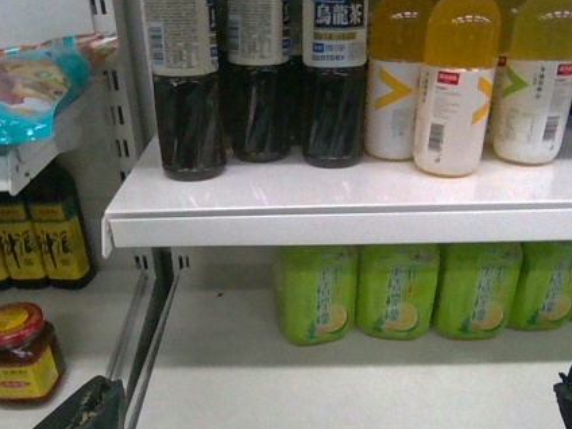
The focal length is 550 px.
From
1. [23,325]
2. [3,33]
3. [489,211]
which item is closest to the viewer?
[489,211]

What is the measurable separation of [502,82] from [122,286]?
0.613 meters

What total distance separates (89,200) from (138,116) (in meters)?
0.151

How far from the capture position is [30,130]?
16.68 inches

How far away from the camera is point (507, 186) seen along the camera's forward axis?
51.5cm

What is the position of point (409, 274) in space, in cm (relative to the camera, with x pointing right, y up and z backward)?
(15.1, -7.4, -66.9)

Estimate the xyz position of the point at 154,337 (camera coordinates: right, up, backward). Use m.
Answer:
(-0.182, -0.169, -0.732)

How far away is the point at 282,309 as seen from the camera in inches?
27.88

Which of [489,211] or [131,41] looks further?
[131,41]

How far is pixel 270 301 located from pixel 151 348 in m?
0.187

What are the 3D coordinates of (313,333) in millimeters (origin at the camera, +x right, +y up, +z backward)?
(34, -155, -696)

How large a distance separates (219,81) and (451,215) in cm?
24.7

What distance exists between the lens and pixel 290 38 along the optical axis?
22.20 inches

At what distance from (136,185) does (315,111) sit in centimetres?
18.9

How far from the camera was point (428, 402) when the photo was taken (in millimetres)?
613

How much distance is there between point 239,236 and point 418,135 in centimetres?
20.4

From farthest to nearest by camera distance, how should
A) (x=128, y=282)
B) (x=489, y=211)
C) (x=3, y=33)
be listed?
(x=128, y=282), (x=3, y=33), (x=489, y=211)

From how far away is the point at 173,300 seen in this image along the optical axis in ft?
2.662

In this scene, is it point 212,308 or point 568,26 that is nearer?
point 568,26

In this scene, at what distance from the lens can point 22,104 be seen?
46.3 centimetres

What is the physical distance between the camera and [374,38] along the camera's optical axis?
543 millimetres

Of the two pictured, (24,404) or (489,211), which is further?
(24,404)

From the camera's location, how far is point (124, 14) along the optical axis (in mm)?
764
